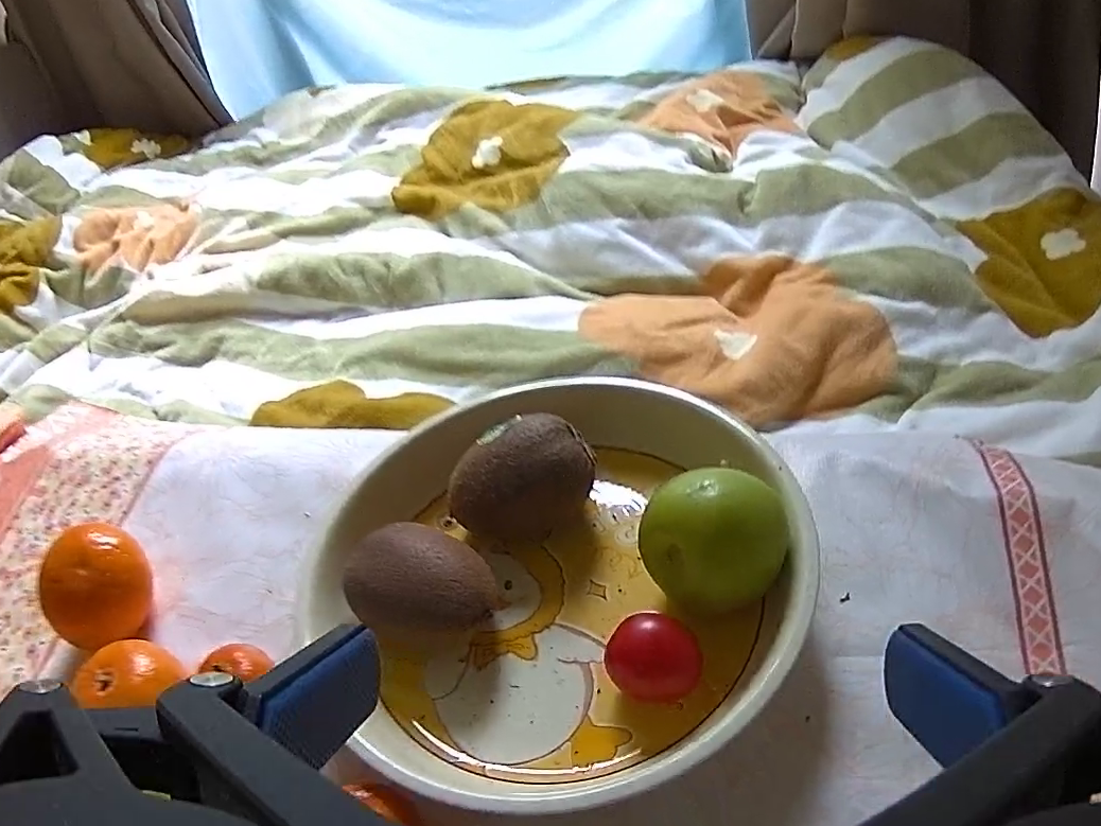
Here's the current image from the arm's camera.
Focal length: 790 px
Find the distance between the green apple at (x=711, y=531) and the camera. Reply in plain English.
From the lens, the green apple at (x=711, y=531) is about 27.2cm away.
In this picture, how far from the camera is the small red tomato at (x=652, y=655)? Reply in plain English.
The range from the camera to the small red tomato at (x=652, y=655) is 26.2cm.
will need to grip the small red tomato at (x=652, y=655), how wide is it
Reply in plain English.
The span of the small red tomato at (x=652, y=655) from edge to edge is 3.4cm.
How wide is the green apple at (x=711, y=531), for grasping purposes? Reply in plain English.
The green apple at (x=711, y=531) is approximately 5.4cm in width.
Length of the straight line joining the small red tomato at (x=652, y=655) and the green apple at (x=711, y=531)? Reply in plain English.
From the small red tomato at (x=652, y=655) to the green apple at (x=711, y=531) it is 4.7cm.
